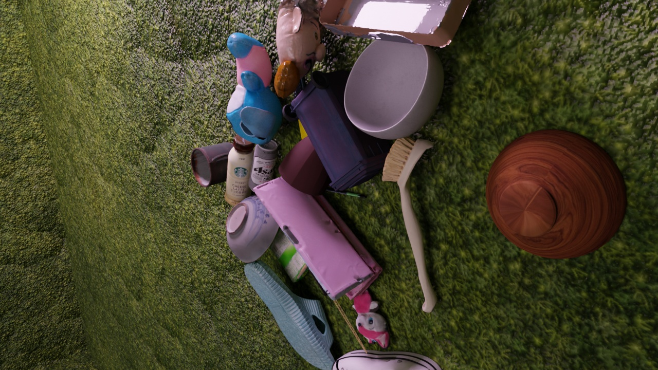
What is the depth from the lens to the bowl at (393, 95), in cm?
60.5
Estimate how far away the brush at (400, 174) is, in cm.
66.3
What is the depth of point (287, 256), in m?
0.905
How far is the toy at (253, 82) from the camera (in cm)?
84.7
